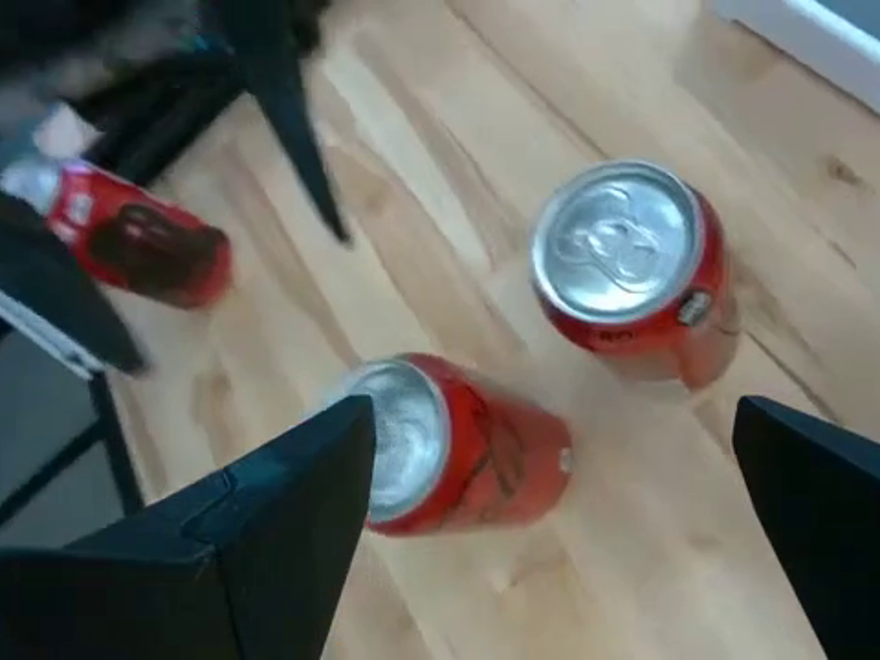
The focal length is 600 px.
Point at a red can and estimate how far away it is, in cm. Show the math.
Pixel: (633, 285)
Edges: (538, 294), (728, 263)
Span in the image = √((728 − 538)² + (294 − 263)²) = 193 px
Actual span ≈ 6.0 cm
Depth = focal length × actual span ÷ span in the image = 600 × 6.0 ÷ 193 = 18.7 cm
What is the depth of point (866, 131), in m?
0.28
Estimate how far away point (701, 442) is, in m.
0.28
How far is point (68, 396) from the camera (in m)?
0.46
